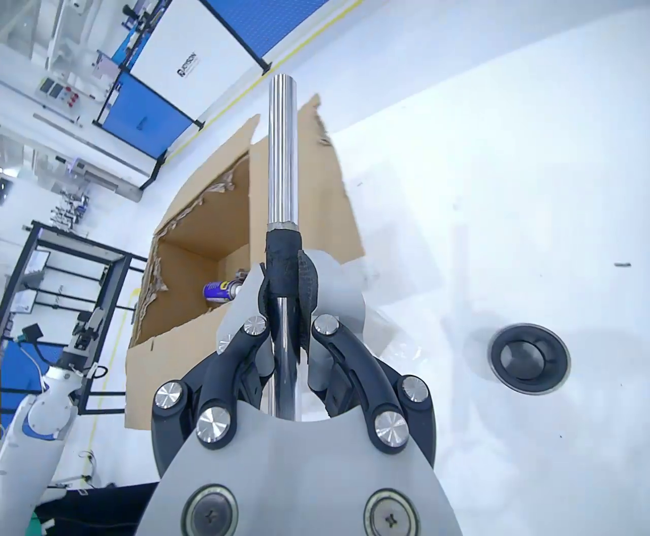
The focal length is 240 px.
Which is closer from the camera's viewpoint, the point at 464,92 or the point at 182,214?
the point at 464,92

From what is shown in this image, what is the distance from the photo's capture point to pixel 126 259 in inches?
49.48

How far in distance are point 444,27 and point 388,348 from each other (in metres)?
1.845

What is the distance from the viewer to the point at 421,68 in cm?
127.6

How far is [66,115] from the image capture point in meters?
3.135

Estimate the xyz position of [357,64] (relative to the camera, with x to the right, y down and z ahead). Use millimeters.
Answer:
(309, -1383, 1650)

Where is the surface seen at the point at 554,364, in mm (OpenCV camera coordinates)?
(209, 89, 194)

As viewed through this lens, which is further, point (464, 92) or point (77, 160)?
point (77, 160)

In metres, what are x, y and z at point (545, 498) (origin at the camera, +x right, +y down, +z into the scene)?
(0.190, 0.192, 0.168)

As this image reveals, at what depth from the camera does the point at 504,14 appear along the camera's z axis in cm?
104.9

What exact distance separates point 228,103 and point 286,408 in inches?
146.80

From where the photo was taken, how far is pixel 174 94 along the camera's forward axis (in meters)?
2.971

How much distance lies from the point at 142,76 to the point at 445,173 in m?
3.925

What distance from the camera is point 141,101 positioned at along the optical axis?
10.104ft

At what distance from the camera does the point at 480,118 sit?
31.7 cm

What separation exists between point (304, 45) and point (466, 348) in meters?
2.976

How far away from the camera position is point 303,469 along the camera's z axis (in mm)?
61

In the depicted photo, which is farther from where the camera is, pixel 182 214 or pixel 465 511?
pixel 182 214

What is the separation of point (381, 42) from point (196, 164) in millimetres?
2407

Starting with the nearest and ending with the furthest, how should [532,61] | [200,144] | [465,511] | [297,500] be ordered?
1. [297,500]
2. [465,511]
3. [532,61]
4. [200,144]

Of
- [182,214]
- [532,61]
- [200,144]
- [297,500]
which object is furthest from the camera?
[200,144]

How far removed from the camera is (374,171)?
40.5cm

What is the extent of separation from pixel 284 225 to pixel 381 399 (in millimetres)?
87
